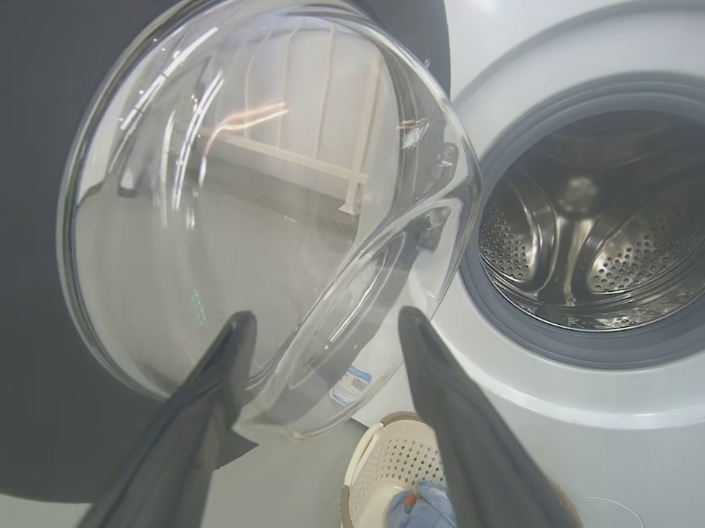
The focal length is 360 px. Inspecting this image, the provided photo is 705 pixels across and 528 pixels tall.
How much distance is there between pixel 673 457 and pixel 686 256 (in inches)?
10.16

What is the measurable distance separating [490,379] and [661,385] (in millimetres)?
196

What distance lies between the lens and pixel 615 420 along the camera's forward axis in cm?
46.8

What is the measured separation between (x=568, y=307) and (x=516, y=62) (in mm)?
308

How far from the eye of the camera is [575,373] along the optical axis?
0.483 meters

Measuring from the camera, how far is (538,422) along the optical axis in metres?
0.509

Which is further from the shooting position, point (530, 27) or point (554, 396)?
point (554, 396)

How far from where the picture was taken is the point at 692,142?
358 mm

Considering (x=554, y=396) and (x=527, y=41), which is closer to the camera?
(x=527, y=41)

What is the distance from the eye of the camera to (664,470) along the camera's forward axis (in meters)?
0.468

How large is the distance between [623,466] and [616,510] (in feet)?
0.288

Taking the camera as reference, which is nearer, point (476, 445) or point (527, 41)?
point (476, 445)

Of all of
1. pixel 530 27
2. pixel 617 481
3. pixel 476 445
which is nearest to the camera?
pixel 476 445

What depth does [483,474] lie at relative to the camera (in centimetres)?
6.2

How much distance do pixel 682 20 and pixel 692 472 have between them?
0.519m

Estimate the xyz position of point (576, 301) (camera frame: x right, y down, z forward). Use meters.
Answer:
(0.289, 0.049, 0.480)

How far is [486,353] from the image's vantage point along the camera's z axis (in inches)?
20.35

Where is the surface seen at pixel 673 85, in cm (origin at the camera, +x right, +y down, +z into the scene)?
(30.1, -16.8, 33.6)

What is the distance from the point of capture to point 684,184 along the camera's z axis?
1.262 ft

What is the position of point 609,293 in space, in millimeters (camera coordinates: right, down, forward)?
(319, 37, 460)

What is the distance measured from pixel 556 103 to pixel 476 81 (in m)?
0.083

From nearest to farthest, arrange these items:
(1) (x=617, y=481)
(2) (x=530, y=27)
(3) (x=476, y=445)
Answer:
(3) (x=476, y=445), (2) (x=530, y=27), (1) (x=617, y=481)

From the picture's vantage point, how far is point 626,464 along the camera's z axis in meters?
0.485
